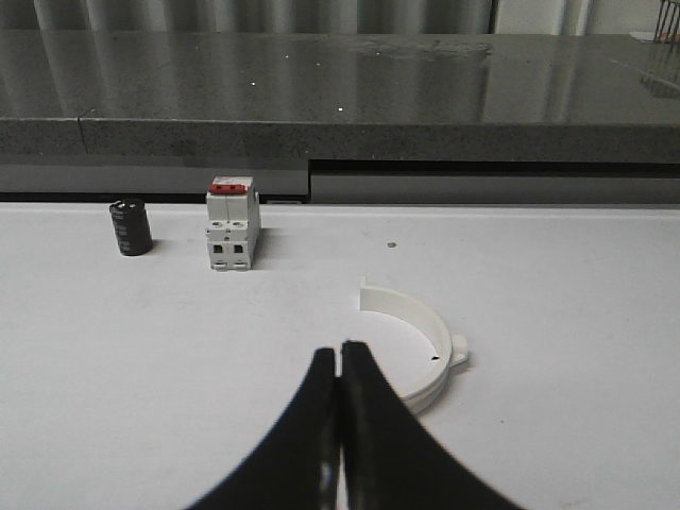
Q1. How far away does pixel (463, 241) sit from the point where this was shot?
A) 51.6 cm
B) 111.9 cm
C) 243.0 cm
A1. A

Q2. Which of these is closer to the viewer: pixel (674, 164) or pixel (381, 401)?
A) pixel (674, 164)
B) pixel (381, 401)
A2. B

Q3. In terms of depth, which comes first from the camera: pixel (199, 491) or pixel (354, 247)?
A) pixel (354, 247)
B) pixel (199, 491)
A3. B

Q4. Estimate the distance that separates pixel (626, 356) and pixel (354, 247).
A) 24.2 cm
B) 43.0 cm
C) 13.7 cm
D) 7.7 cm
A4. A

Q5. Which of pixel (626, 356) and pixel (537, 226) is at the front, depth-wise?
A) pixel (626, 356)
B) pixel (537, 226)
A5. A

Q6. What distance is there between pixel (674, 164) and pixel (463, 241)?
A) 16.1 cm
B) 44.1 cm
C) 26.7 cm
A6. C

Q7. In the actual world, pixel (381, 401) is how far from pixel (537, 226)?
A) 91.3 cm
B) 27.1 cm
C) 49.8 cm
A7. C

